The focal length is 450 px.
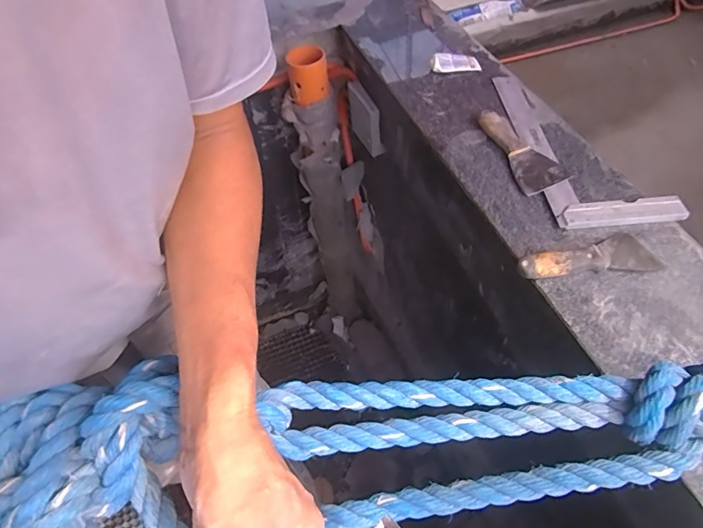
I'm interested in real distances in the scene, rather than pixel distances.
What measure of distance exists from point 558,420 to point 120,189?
35.5cm

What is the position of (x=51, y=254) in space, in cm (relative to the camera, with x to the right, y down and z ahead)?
(-15.1, -0.5, 22.5)

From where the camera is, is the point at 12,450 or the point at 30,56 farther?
the point at 12,450

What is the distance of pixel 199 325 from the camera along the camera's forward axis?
30.9 cm

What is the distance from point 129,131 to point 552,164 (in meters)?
0.60

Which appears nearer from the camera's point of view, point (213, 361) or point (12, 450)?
point (213, 361)

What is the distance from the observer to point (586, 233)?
600 millimetres

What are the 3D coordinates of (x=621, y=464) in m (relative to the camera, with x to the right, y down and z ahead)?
(0.207, 0.153, 0.342)

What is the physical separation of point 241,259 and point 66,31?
179mm

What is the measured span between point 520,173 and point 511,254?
0.15m

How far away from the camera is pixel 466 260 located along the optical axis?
0.73 m

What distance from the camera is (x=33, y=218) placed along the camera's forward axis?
20.2cm

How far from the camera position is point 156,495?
33.4 centimetres

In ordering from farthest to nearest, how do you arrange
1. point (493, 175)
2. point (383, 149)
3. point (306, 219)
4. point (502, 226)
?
point (306, 219) → point (383, 149) → point (493, 175) → point (502, 226)

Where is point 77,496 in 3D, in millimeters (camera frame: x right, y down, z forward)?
(-198, 168, 323)

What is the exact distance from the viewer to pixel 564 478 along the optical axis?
340 millimetres

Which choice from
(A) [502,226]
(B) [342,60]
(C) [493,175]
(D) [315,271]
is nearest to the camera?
(A) [502,226]

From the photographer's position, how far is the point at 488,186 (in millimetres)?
659

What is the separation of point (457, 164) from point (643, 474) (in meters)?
0.47

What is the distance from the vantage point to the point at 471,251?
0.70 metres

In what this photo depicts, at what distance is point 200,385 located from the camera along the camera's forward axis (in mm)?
290

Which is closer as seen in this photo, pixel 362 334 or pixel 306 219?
pixel 306 219

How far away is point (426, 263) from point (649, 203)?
543 millimetres
